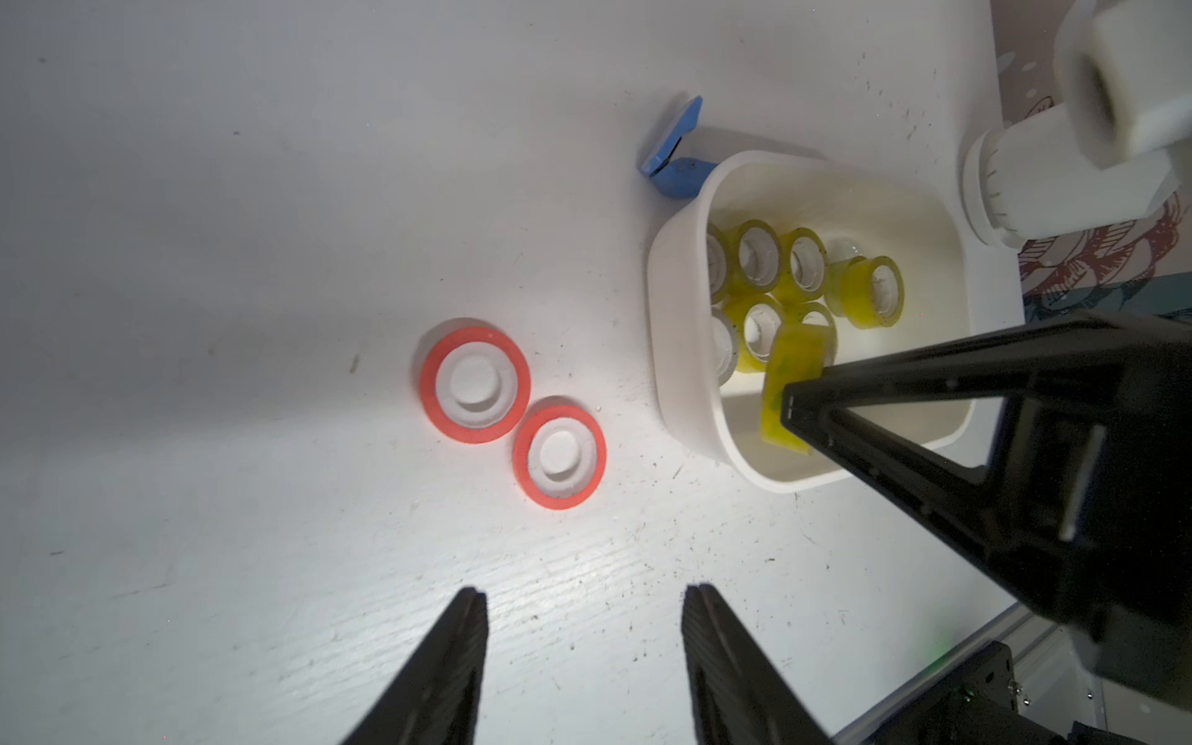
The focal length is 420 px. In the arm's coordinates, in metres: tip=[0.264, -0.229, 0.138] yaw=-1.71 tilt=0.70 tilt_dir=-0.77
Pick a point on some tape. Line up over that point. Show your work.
Tape: pixel (474, 383)
Where the gripper would land: (478, 492)
Offset right in the image ≈ -0.003 m
Offset up in the image ≈ 0.051 m
Image right, in the arm's axes = (cos(yaw), sin(yaw)) = (cos(-1.71), sin(-1.71)) = (-0.139, -0.990)
Image up, in the arm's axes = (-sin(yaw), cos(yaw)) = (0.990, -0.139)
Move = offset right × image right + offset up × image up = -0.003 × (-0.139, -0.990) + 0.051 × (0.990, -0.139) = (0.051, -0.004) m
New position = tip + move = (0.264, -0.229) + (0.051, -0.004) = (0.315, -0.233) m
Distance to move = √(0.051² + (-0.004)²) = 0.051 m
Lined up already (within 0.02 m)? 0.051 ≥ 0.02, so no
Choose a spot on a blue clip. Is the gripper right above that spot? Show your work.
Blue clip: pixel (677, 177)
Where the gripper would land: (478, 492)
Offset right in the image ≈ 0.110 m
Offset up in the image ≈ 0.168 m
Image right, in the arm's axes = (cos(yaw), sin(yaw)) = (cos(-1.71), sin(-1.71)) = (-0.139, -0.990)
Image up, in the arm's axes = (-sin(yaw), cos(yaw)) = (0.990, -0.139)
Move = offset right × image right + offset up × image up = 0.110 × (-0.139, -0.990) + 0.168 × (0.990, -0.139) = (0.151, -0.132) m
New position = tip + move = (0.264, -0.229) + (0.151, -0.132) = (0.415, -0.361) m
Distance to move = √(0.151² + (-0.132)²) = 0.201 m
Lined up (within 0.02 m)? 0.201 ≥ 0.02, so no
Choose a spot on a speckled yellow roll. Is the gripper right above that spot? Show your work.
Speckled yellow roll: pixel (804, 277)
Where the gripper would land: (478, 492)
Offset right in the image ≈ 0.232 m
Offset up in the image ≈ 0.127 m
Image right, in the arm's axes = (cos(yaw), sin(yaw)) = (cos(-1.71), sin(-1.71)) = (-0.139, -0.990)
Image up, in the arm's axes = (-sin(yaw), cos(yaw)) = (0.990, -0.139)
Move = offset right × image right + offset up × image up = 0.232 × (-0.139, -0.990) + 0.127 × (0.990, -0.139) = (0.093, -0.247) m
New position = tip + move = (0.264, -0.229) + (0.093, -0.247) = (0.357, -0.476) m
Distance to move = √(0.093² + (-0.247)²) = 0.264 m
Lined up (within 0.02 m)? 0.264 ≥ 0.02, so no
